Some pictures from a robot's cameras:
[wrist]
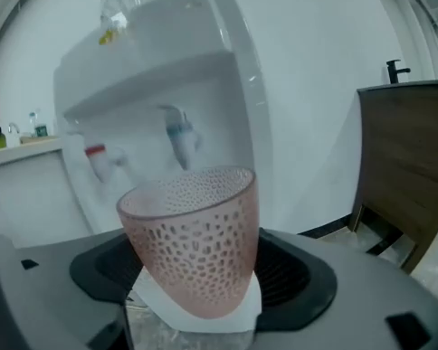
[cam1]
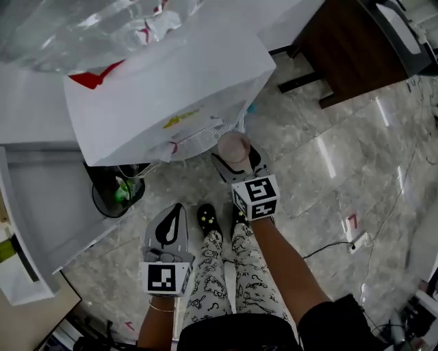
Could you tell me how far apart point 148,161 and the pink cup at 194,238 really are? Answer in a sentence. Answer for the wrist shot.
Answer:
I get 15.5 cm.
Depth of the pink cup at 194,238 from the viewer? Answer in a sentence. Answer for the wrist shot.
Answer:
It's 5.0 cm away.
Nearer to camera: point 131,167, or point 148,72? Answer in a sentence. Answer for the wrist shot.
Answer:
Point 148,72 is closer.
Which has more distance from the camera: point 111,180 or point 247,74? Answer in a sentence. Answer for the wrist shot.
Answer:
It's point 111,180.
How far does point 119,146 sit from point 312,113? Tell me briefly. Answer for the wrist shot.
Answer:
Just about 27.3 cm.
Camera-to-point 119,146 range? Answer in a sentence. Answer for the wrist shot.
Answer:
It's roughly 16.2 cm from the lens.
